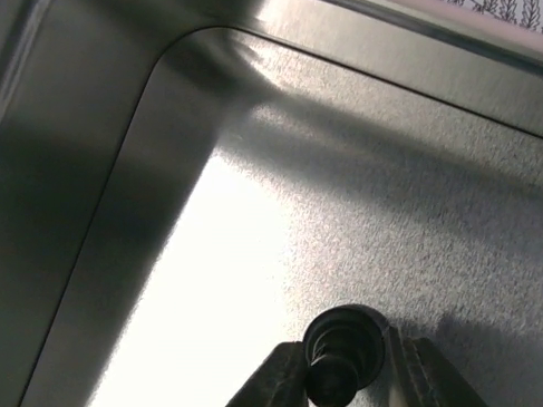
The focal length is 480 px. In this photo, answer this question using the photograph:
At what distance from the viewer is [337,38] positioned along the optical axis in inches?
3.96

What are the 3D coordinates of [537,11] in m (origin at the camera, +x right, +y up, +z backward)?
(0.067, 0.049, -0.111)

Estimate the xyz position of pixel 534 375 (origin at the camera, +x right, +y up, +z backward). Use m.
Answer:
(0.062, -0.041, -0.105)

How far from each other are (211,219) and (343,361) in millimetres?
51

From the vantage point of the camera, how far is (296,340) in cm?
11.9

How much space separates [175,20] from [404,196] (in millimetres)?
69

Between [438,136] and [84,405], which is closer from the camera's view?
[438,136]

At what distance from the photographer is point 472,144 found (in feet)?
0.360

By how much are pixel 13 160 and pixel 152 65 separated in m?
0.043

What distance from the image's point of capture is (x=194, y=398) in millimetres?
125

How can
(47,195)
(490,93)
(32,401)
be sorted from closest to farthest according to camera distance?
(490,93)
(47,195)
(32,401)

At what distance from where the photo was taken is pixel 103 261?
13.2 cm

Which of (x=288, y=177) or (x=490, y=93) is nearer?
(x=490, y=93)

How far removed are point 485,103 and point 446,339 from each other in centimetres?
5.6

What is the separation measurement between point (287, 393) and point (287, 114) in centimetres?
7.1

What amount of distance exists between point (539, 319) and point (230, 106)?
0.303 feet

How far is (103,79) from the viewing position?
0.114 m

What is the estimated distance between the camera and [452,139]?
11.1 centimetres

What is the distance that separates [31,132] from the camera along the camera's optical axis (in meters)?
0.102

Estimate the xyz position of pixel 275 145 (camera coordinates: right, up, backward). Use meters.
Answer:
(0.002, 0.015, -0.122)

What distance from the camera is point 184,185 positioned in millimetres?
128

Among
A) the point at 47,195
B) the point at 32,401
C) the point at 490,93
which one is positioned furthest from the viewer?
the point at 32,401

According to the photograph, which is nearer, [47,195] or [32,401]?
[47,195]
